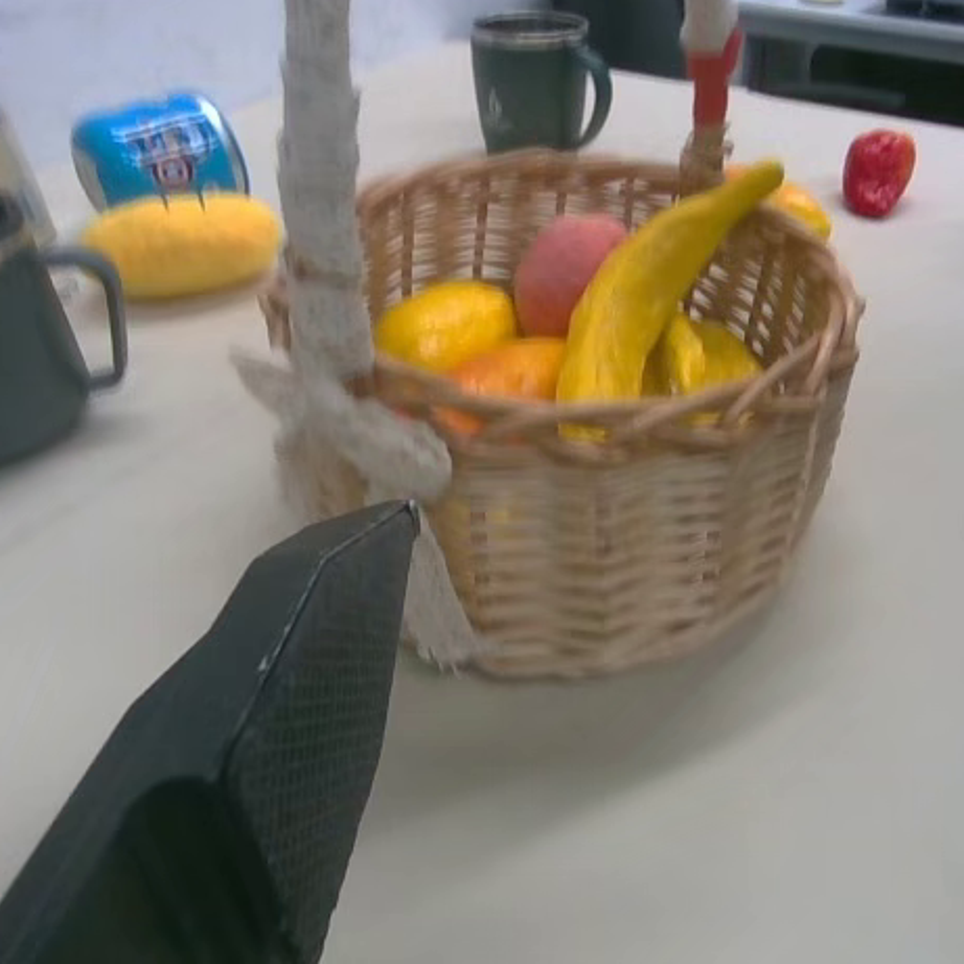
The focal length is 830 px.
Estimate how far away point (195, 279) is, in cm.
45.7
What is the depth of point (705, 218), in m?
0.300
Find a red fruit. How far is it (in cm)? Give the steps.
Position in the image: (881, 159)
Edge pixels: (873, 215), (884, 130)
Apparent size = √((884 − 873)² + (215 − 130)²) = 86 px
Real size ≈ 5.8 cm
Depth = focal length × real size / apparent size = 830 × 5.8 / 86 = 56.0 cm
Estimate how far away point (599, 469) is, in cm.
20.3
